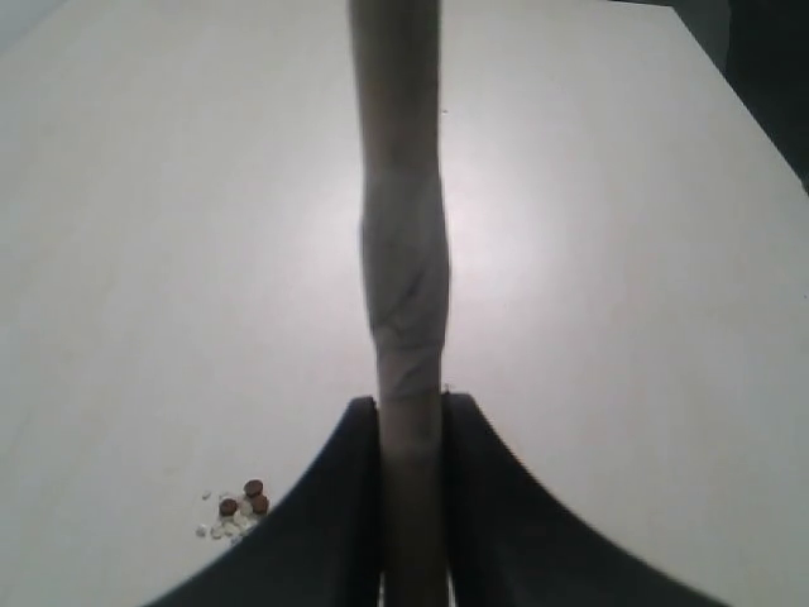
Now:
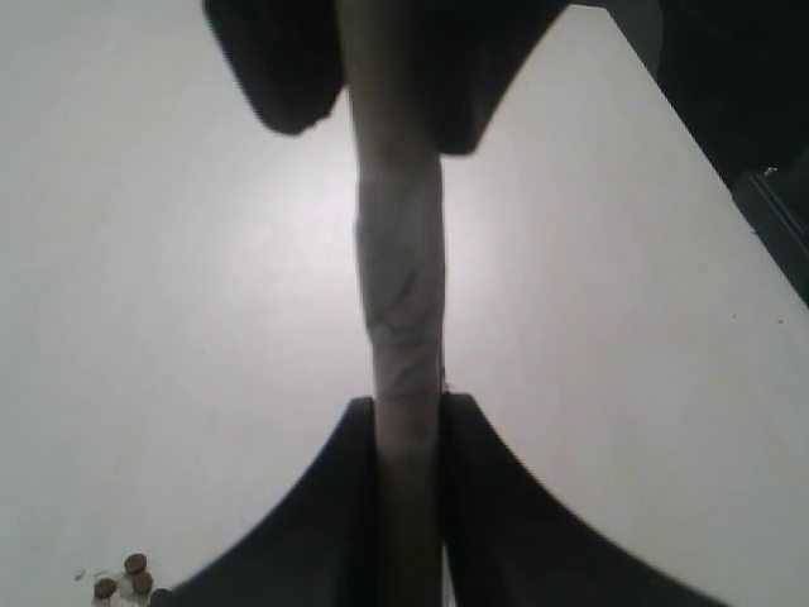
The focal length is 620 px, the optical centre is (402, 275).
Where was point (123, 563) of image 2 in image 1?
[243, 487]
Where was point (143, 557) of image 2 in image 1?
[260, 482]
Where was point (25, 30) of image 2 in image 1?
[130, 39]
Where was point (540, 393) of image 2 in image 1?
[611, 362]
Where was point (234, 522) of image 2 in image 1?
hidden
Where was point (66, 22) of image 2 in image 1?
[165, 31]
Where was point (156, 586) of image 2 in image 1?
[271, 507]
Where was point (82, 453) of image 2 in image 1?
[203, 397]
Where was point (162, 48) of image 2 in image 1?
[250, 53]
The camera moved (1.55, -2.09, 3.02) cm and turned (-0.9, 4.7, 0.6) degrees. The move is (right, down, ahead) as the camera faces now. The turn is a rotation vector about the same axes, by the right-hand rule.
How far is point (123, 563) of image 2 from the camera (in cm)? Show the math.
Match in image 1: (243, 487)
Lens distortion: small
Corrected for the turn = (243, 487) rotated by (0.9, -4.7, -0.6) degrees = (191, 483)
Disparity in y = 483 - 563 = -80 px
Pixels from centre = 483 - 275 = 208 px
Depth = (focal length × move down - pixels from centre × move ahead) / disparity = (620 × (-2.09) - 208 × 3.02) / (-80) = (-1295.8 - 628.16) / (-80) = -1923.96 / (-80) = 24.0 cm
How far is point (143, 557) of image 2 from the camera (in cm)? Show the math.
Match in image 1: (260, 482)
Lens distortion: small
Corrected for the turn = (260, 482) rotated by (0.9, -4.7, -0.6) degrees = (208, 477)
Disparity in y = 477 - 557 = -80 px
Pixels from centre = 477 - 275 = 202 px
Depth = (focal length × move down - pixels from centre × move ahead) / disparity = (620 × (-2.09) - 202 × 3.02) / (-80) = (-1295.8 - 610.04) / (-80) = -1905.84 / (-80) = 23.8 cm
